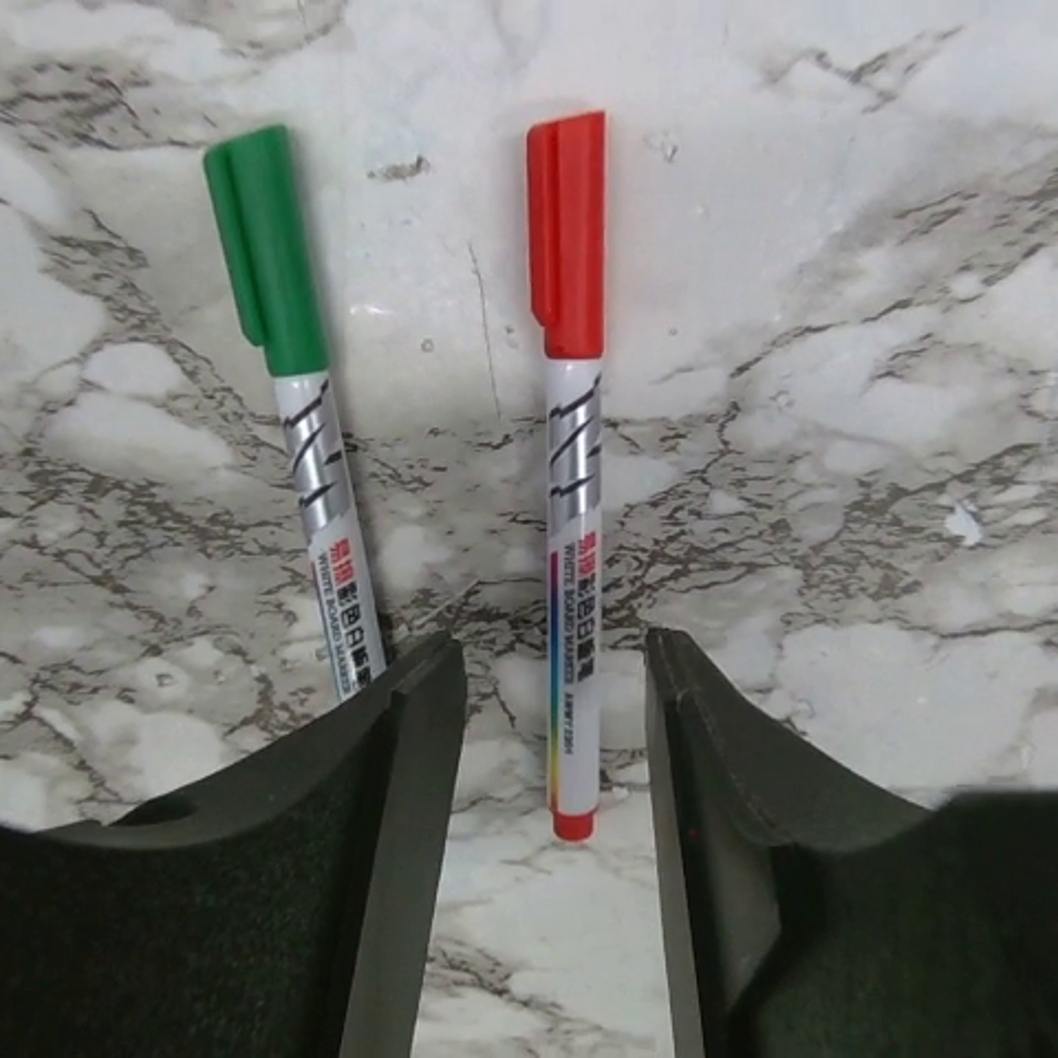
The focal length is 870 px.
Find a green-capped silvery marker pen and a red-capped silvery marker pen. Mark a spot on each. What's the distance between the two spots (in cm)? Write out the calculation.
Green-capped silvery marker pen: pixel (250, 166), depth ≈ 14.3 cm
Red-capped silvery marker pen: pixel (565, 148), depth ≈ 14.2 cm
Difference across the image ≈ 5.3 cm
Depth difference = 14.3 − 14.2 = 0.1 cm
Distance = √(difference across the image² + depth difference²) = √(5.3² + 0.1²) = 5.3 cm
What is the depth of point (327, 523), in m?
0.160
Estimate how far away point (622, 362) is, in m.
0.163
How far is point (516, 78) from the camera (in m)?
0.149
